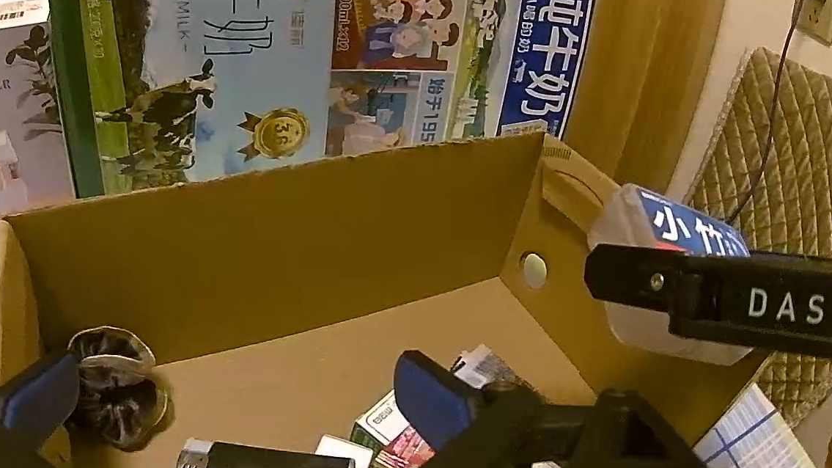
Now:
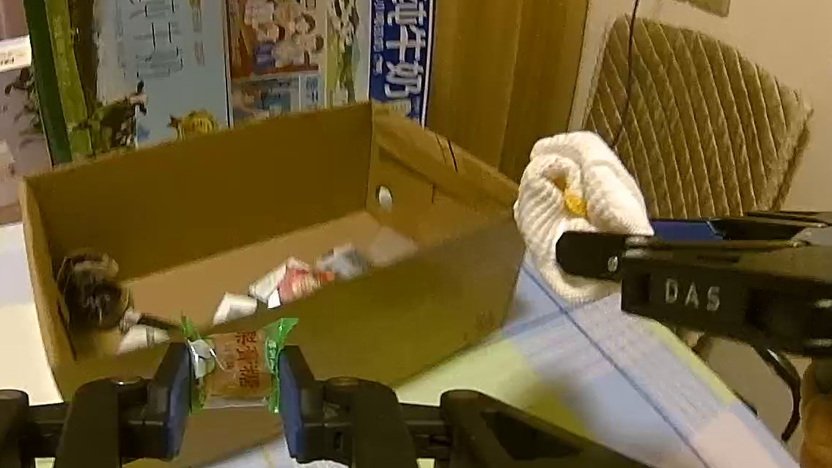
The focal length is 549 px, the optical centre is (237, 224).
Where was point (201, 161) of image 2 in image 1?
[301, 205]
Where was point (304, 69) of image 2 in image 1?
[429, 65]
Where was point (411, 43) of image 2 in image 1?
[561, 49]
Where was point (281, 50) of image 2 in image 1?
[404, 36]
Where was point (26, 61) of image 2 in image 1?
[41, 18]
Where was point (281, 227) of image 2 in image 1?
[394, 297]
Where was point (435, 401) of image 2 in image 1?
out of view
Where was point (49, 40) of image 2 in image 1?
out of view
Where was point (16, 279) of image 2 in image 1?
hidden
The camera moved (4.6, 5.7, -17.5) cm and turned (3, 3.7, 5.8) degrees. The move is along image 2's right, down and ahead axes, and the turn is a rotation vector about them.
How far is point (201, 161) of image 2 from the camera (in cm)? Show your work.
Match in image 1: (301, 205)
Lens distortion: small
Corrected for the turn = (301, 205) rotated by (-3, -3.7, -5.8) degrees = (265, 229)
Disparity in y = 229 − 161 = 68 px
Pixels from centre = 229 − 224 = 5 px
Depth = (focal length × move down − pixels from centre × move ahead) ÷ disparity = (549 × 5.7 − 5 × (-17.5)) ÷ 68 = (3129.3 − (-87.5)) ÷ 68 = 3216.8 ÷ 68 = 47.3 cm
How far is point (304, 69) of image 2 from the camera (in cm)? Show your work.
Match in image 1: (429, 65)
Lens distortion: too large to triangulate
Estimated depth ≈ 64.5 cm
